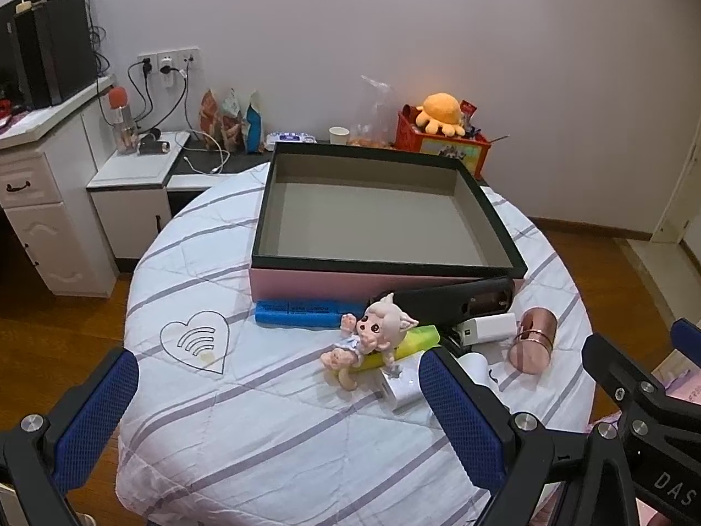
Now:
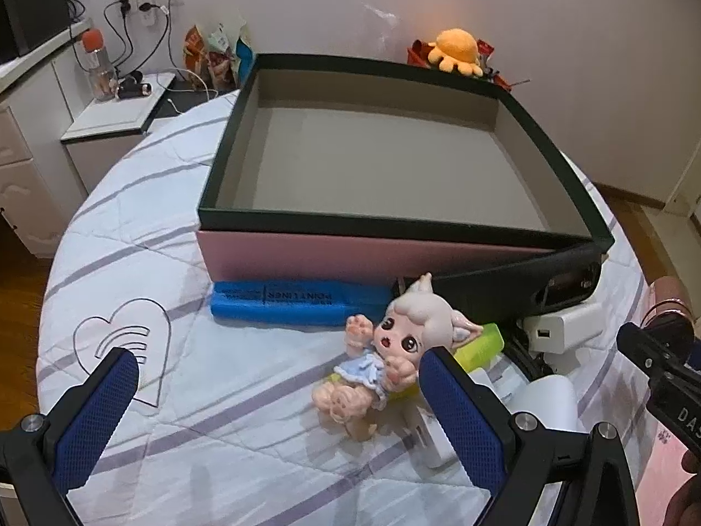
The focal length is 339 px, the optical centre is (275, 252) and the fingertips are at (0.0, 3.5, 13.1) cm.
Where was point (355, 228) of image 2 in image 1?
[347, 267]
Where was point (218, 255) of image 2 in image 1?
[261, 284]
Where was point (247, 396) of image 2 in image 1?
[279, 366]
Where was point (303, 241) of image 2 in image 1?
[313, 275]
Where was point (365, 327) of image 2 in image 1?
[352, 320]
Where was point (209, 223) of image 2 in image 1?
[257, 264]
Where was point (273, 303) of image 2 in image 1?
[294, 313]
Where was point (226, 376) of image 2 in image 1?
[265, 355]
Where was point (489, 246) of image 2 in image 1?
[435, 277]
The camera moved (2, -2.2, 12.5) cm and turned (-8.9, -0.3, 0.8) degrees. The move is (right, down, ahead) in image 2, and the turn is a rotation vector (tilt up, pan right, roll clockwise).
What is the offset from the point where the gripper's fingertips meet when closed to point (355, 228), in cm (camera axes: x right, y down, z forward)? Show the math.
Same point in image 1: (347, 267)
Lens distortion: small
Without the rotation = (347, 267) rotated by (8.9, 0.3, -0.8) degrees = (349, 213)
Shift in y = 213 - 228 = -15 px
Pixels from centre = 213 - 252 = -39 px
Depth = (focal length * move down - pixels from centre * move ahead) / shift = (339 * (-2.2) - (-39) * 12.5) / (-15) = (-745.8 - (-487.5)) / (-15) = -258.3 / (-15) = 17.2 cm
Right of the camera: about 4.2 cm
Down from the camera: about -1.3 cm
Offset = (right, down, depth) - fingertips = (4.2, -1.3, 17.2) - (0.0, 3.5, 13.1) = (4.2, -4.8, 4.1) cm
Is that point where the fingertips would close? no
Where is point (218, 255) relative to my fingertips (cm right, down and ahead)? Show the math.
Same point in image 1: (261, 284)
Lens distortion: small
Without the rotation = (261, 284) rotated by (8.9, 0.3, -0.8) degrees = (263, 231)
Shift in x = 263 - 218 = 45 px
Pixels from centre = 263 - 275 = -12 px
Depth = (focal length * move right - pixels from centre * move ahead) / shift = (339 * 2 - (-12) * 12.5) / 45 = (678 - (-150)) / 45 = 828 / 45 = 18.4 cm
Right of the camera = (x - centre x) * depth / focal length = (218 - 275) * 18.4 / 339 = -3.1 cm
Down from the camera = (y - centre y) * depth / focal length = (255 - 252) * 18.4 / 339 = 0.2 cm
Offset = (right, down, depth) - fingertips = (-3.1, 0.2, 18.4) - (0.0, 3.5, 13.1) = (-3.1, -3.3, 5.3) cm
Is that point where the fingertips would close? no
